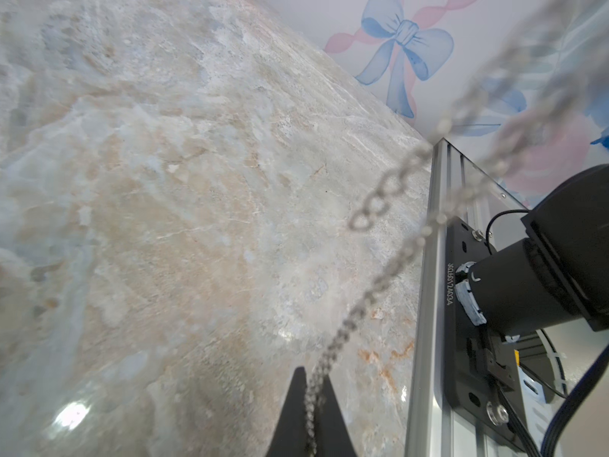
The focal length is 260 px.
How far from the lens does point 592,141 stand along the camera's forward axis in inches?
14.34

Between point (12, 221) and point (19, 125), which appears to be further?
point (19, 125)

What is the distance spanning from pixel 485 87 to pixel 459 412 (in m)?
0.41

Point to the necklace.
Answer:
(386, 190)

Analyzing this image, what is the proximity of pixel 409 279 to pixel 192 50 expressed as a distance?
27.6 cm

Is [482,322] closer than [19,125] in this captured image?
No

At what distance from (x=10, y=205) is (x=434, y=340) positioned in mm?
263

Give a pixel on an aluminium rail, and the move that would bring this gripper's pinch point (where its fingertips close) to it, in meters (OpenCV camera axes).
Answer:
[432,317], offset (0.104, 0.017, 0.113)

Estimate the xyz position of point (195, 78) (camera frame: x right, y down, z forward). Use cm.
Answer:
(-9.3, -12.0, 22.4)

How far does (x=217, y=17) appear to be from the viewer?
0.960 ft

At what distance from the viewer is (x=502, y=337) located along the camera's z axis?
0.21 meters

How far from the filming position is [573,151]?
380 mm

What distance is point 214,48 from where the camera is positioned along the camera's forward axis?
0.26m

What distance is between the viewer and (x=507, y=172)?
433 millimetres

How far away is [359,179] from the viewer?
0.26 m

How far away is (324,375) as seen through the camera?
14.2cm

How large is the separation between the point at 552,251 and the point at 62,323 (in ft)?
0.90

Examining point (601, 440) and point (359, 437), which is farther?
point (601, 440)

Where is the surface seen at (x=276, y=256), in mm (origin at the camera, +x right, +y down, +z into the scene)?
(-18, 18, 169)
